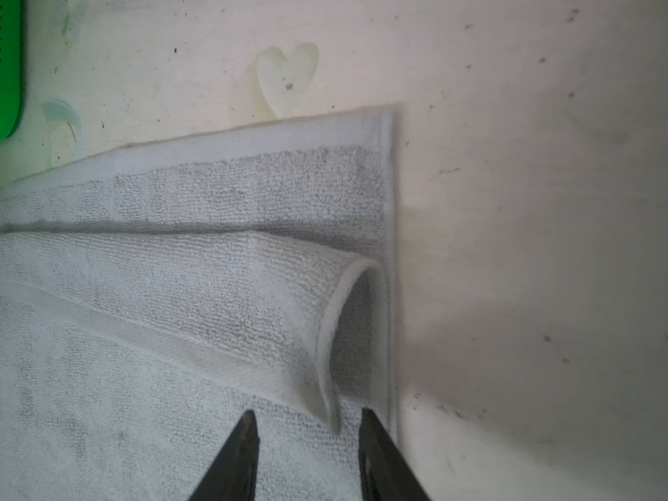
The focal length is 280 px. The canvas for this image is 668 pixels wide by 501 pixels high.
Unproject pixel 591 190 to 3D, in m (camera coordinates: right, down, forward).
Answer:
(0.083, -0.018, 0.101)

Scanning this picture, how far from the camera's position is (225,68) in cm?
14.8

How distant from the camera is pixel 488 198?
0.360ft

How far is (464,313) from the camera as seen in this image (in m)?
0.110

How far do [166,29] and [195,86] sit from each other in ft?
0.141

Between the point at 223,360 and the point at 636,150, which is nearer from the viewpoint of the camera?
the point at 636,150

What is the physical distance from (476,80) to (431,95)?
0.015m

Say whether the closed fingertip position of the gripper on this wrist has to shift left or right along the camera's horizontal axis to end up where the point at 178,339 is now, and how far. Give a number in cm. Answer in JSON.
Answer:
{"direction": "left", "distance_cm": 7.2}

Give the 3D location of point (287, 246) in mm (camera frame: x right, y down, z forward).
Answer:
(-20, -1, 116)

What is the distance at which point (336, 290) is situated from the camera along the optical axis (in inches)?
4.01

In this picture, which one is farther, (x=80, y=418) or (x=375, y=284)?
(x=80, y=418)

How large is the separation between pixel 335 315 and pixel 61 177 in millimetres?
229

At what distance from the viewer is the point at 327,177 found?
0.416ft

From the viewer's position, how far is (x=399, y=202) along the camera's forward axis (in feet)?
0.388

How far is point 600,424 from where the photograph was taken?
97 millimetres

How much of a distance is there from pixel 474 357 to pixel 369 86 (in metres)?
0.110

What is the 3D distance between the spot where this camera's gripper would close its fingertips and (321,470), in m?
0.046

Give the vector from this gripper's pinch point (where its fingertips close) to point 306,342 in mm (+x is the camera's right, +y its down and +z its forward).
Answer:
(-1, -21, 16)

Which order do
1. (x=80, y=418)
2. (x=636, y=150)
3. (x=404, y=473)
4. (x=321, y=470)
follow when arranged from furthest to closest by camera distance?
(x=80, y=418)
(x=321, y=470)
(x=636, y=150)
(x=404, y=473)

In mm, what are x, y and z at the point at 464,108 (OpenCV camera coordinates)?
(49, -50, 114)

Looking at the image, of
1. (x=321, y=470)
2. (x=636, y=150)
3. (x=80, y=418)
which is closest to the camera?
(x=636, y=150)

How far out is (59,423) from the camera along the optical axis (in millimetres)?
178

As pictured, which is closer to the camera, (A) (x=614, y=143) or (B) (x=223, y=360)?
(A) (x=614, y=143)

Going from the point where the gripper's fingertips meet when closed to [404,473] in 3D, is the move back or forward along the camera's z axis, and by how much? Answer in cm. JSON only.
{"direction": "back", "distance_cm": 2.7}

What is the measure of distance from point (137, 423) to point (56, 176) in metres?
0.175

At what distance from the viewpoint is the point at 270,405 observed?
4.95 inches

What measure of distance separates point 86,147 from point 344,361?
0.216 m
